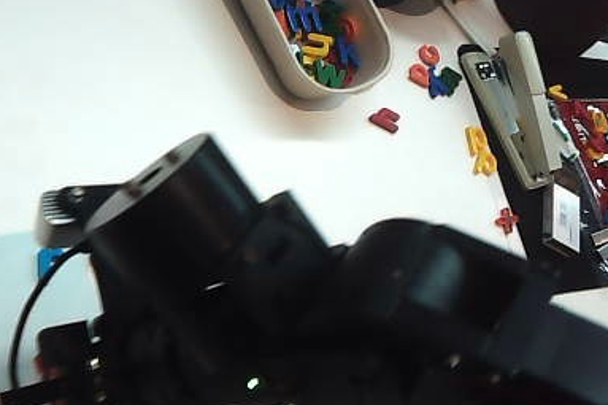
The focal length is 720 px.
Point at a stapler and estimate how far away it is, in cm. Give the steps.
Pixel: (508, 84)
Edge pixels: (497, 54), (550, 182)
Apparent size = √((550 - 497)² + (182 - 54)²) = 139 px
Real size ≈ 14.6 cm
Depth = focal length · real size / apparent size = 720 · 14.6 / 139 = 75.6 cm
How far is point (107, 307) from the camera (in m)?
0.34
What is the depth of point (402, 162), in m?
0.68
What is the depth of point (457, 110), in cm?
74.9
